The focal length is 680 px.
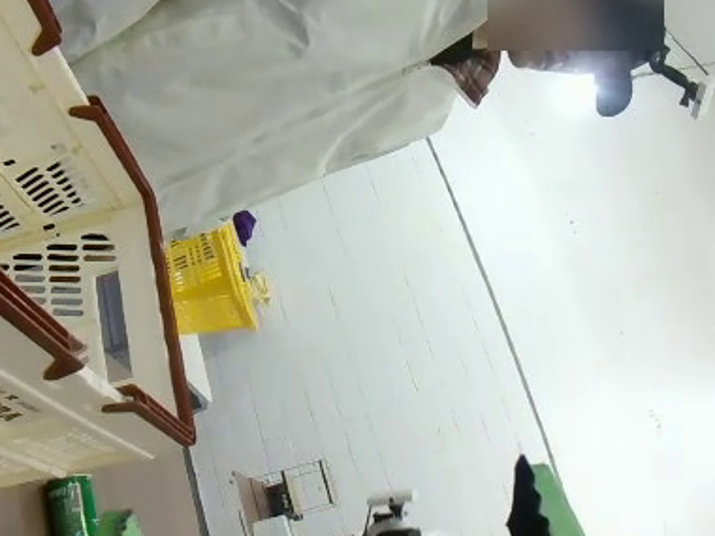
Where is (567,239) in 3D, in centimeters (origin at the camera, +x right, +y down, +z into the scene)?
(151.8, -21.4, 477.4)

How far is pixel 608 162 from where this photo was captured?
16.276 ft

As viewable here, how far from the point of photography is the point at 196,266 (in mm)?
1417

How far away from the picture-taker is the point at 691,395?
4.301m

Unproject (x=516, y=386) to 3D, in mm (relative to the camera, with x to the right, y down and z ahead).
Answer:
(1074, 781, 4443)

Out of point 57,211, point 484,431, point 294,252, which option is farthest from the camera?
point 294,252

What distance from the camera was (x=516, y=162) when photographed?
503.1 cm

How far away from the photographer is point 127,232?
1.979ft

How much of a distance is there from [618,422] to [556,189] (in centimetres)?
174.6

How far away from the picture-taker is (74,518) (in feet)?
2.015

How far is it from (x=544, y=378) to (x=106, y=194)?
4.205m

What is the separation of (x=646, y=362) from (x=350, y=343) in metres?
2.070

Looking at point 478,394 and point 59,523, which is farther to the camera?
point 478,394

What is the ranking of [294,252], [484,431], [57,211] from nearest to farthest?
1. [57,211]
2. [484,431]
3. [294,252]

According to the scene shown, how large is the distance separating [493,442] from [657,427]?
115.9cm

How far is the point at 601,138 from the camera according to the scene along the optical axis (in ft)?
16.537

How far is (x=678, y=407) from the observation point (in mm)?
4289

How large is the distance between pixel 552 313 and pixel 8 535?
4.397m

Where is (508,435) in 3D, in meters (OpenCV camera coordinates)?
(1.014, 1.090, 4.337)

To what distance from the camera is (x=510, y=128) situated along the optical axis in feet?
16.843

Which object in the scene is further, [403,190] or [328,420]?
[403,190]

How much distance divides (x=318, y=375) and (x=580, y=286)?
1.933 meters

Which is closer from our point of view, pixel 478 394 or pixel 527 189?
pixel 478 394
